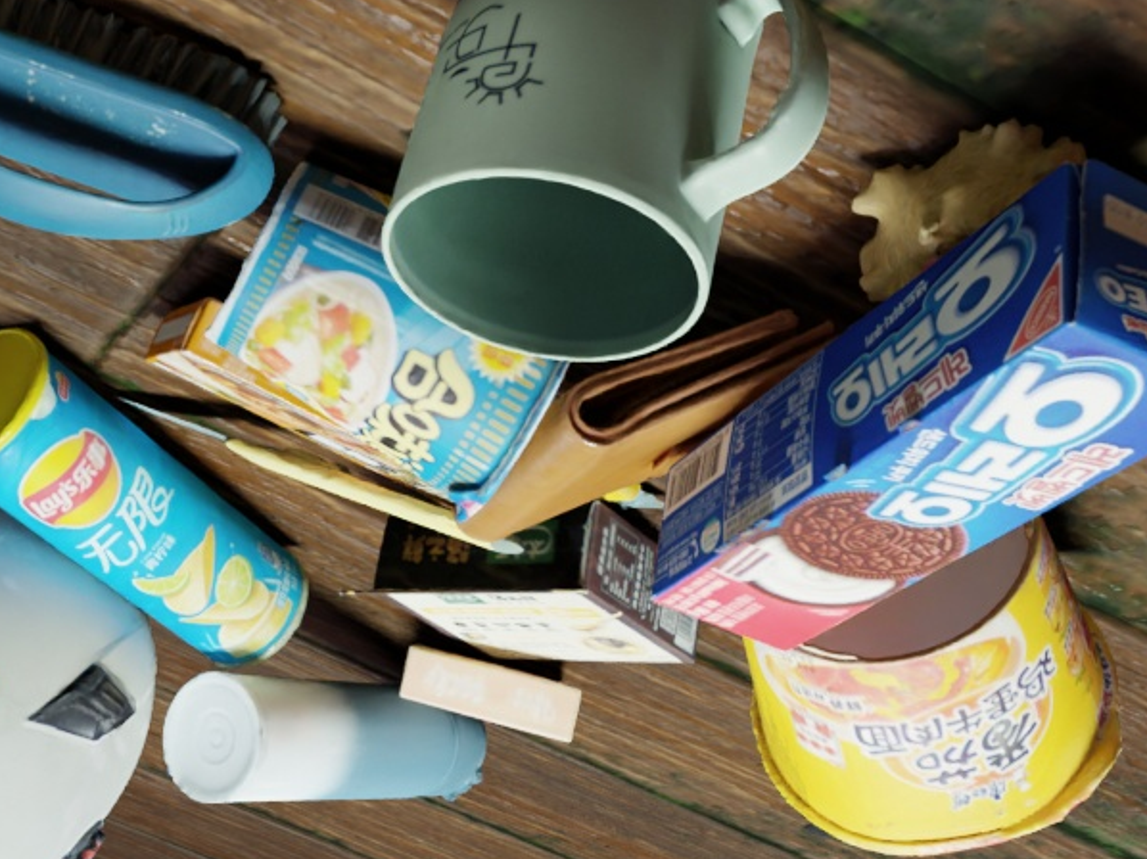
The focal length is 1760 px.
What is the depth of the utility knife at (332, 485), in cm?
76.5
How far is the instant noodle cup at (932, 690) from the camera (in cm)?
65.3
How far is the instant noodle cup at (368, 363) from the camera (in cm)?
60.5
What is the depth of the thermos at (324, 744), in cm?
94.3
